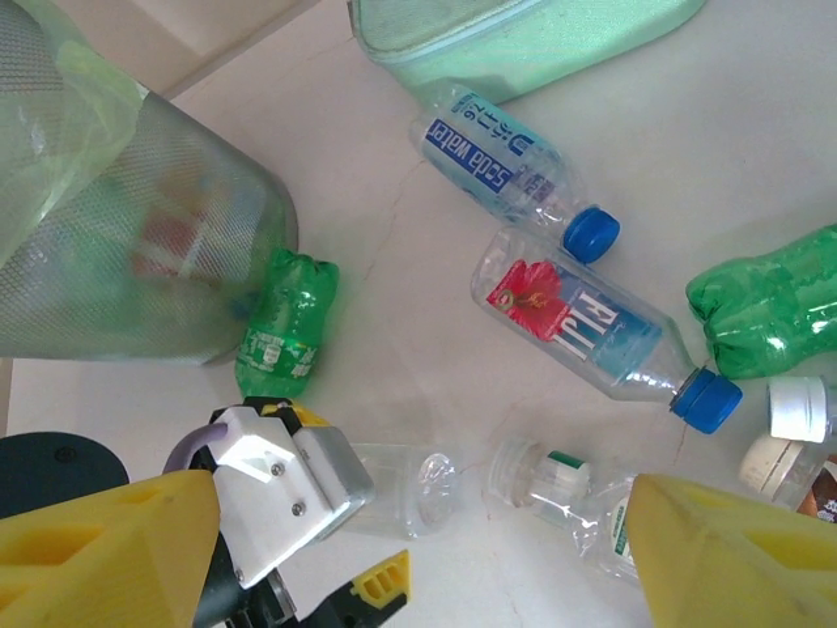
If you read the image row by row starting at the top edge, which of the blue-capped bottle at pixel column 495, row 157 or the green-and-white label at pixel column 266, row 352 comes up first? The blue-capped bottle
If something is placed just right of the large green bottle at pixel column 765, row 308 in the picture, is it on the side of the large green bottle at pixel column 765, row 308 that faces the green-and-white label at pixel column 266, row 352? No
Judging by the camera image, is 'the gripper is not to the right of the large green bottle at pixel column 765, row 308' false or true? True
If a robot told to pick up whichever of the green-and-white label at pixel column 266, row 352 or the blue-capped bottle at pixel column 495, row 157 is on the right grabbed the wrong one, which did it grab? The green-and-white label
